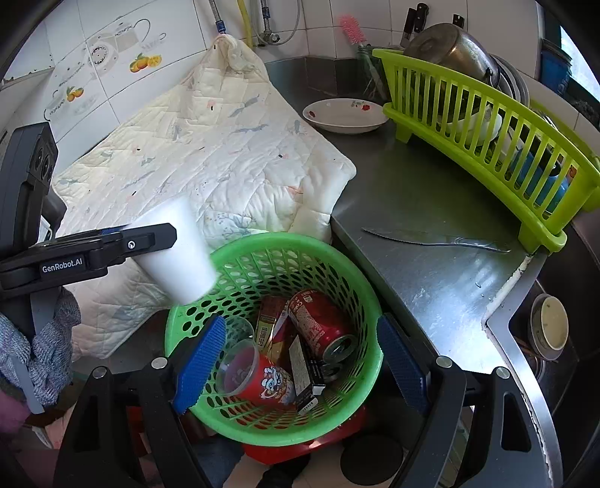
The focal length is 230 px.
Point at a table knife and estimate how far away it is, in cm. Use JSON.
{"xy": [431, 236], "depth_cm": 25.2}
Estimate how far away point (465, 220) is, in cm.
25.9
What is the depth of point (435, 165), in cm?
32.9
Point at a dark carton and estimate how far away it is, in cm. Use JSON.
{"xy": [306, 375], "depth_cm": 28.2}
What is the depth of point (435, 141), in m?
0.280
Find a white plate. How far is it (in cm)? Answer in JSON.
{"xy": [344, 114], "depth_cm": 45.3}
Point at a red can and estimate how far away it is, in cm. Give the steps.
Location: (321, 326)
Edges: (305, 339), (345, 313)
Size in pixels = √((345 - 305)² + (339 - 313)²) = 48 px
Actual size ≈ 6.6 cm
Depth = focal length · actual size / size in pixels = 230 · 6.6 / 48 = 31.6 cm
